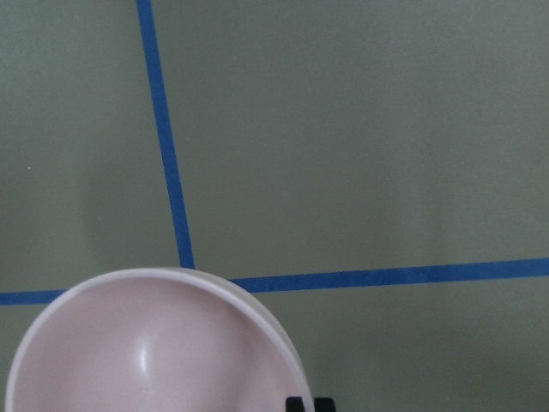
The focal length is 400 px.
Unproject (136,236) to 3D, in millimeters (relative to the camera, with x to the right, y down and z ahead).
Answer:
(-94, 22, 270)

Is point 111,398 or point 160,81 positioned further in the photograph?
point 160,81

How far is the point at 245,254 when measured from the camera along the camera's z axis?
25.3 cm

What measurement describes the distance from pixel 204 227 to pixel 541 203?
0.641ft

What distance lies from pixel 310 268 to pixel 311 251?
11 millimetres

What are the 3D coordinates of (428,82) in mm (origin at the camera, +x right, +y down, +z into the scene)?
(85, -67, 218)

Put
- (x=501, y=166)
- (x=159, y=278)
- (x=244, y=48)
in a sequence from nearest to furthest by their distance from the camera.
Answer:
(x=159, y=278)
(x=501, y=166)
(x=244, y=48)

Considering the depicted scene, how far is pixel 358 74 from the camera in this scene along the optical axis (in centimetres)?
22.6

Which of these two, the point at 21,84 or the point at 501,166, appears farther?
the point at 21,84

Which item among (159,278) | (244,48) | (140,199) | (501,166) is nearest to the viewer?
(159,278)

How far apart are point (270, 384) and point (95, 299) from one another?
0.09m

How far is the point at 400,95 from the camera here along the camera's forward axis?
0.730 ft

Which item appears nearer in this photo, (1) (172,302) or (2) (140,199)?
(1) (172,302)

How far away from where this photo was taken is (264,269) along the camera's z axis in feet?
0.82

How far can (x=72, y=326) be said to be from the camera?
17.8 cm

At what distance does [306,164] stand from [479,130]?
0.10 metres

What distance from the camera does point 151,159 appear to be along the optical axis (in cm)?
26.1

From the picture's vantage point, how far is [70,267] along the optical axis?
285 mm

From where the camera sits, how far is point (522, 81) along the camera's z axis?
20.8 centimetres

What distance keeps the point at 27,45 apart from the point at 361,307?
0.932 ft

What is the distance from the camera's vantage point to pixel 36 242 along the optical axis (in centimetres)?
29.0

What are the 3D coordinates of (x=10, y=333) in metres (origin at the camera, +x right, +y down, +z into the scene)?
(-0.203, 0.099, 0.303)

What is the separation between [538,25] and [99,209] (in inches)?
11.18
